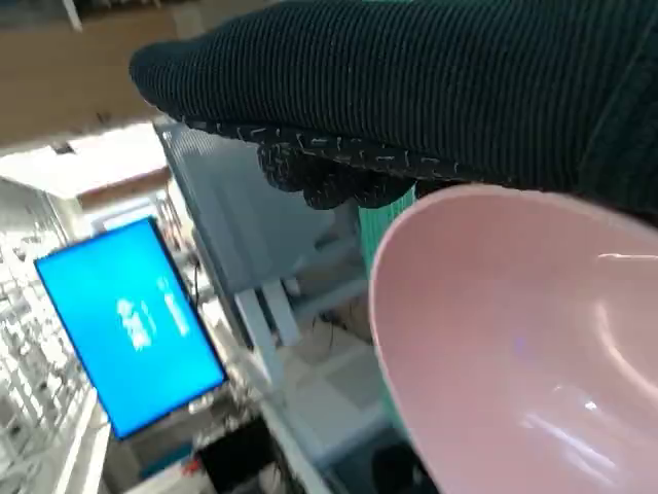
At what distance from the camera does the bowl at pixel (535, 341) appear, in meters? ~0.152 m.
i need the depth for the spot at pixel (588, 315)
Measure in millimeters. ~136 mm.
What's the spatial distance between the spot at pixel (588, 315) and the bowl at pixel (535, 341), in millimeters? ~22 mm.
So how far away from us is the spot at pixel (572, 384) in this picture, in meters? ~0.150 m.
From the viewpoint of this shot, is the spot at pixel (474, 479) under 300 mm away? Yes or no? Yes.
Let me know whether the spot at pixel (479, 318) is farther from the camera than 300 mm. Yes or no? No.
